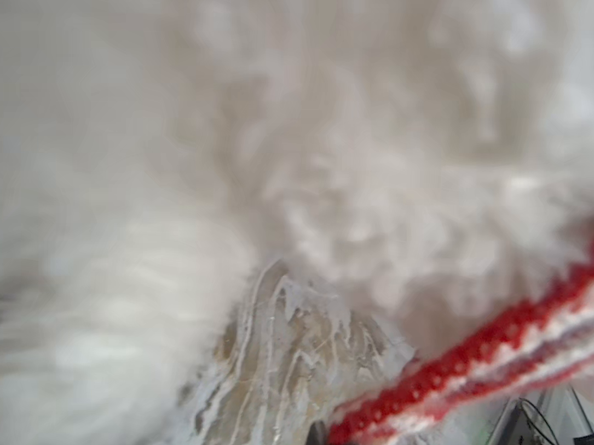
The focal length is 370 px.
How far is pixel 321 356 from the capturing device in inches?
10.07

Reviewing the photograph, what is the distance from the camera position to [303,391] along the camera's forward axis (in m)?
0.236

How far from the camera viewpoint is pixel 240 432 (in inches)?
7.91

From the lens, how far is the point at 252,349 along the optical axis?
22.5cm

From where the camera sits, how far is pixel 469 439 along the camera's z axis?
0.326 meters

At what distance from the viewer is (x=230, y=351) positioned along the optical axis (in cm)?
21.6

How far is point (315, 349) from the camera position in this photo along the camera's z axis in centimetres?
25.5
